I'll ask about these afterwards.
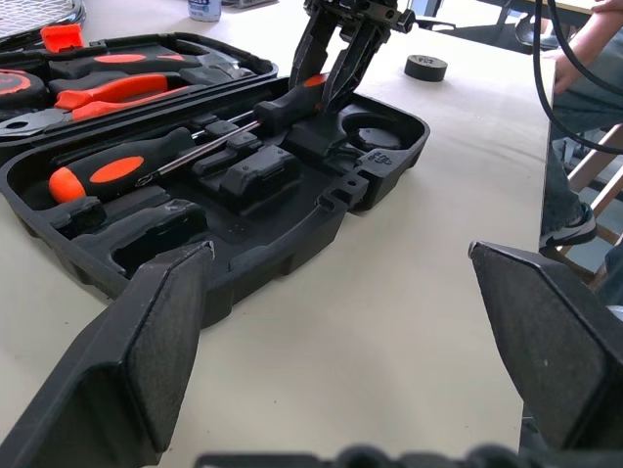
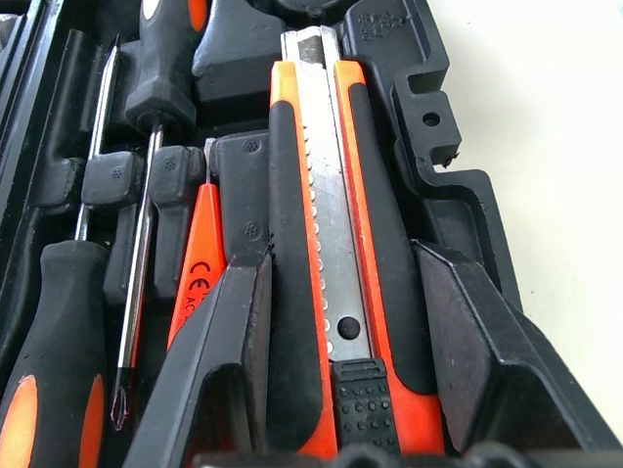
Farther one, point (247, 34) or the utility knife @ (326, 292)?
point (247, 34)
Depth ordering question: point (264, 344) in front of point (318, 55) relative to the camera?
yes
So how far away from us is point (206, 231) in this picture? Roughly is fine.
approximately 11 cm
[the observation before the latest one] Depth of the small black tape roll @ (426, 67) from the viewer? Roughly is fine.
approximately 46 cm
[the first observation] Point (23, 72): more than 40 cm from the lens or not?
no
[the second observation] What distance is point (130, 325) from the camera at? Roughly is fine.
approximately 11 cm
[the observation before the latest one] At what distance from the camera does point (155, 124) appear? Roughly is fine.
approximately 25 cm
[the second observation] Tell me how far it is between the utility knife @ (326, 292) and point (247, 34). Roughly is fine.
approximately 11 cm
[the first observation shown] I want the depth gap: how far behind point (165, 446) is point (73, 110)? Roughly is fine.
approximately 18 cm
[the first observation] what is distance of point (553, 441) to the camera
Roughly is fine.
approximately 7 cm
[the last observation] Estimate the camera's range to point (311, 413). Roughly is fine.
approximately 7 cm
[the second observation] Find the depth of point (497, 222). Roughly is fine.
approximately 10 cm
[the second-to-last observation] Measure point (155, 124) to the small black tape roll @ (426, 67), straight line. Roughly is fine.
approximately 35 cm
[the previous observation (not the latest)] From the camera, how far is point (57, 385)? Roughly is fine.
approximately 6 cm
